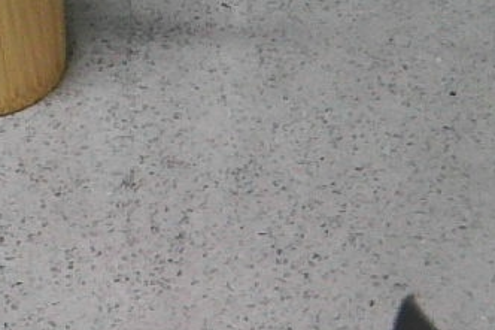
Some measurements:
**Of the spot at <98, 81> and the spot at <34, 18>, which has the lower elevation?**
the spot at <98, 81>

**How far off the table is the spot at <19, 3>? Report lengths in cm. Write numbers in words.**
six centimetres

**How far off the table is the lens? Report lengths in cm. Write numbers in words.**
twenty-five centimetres

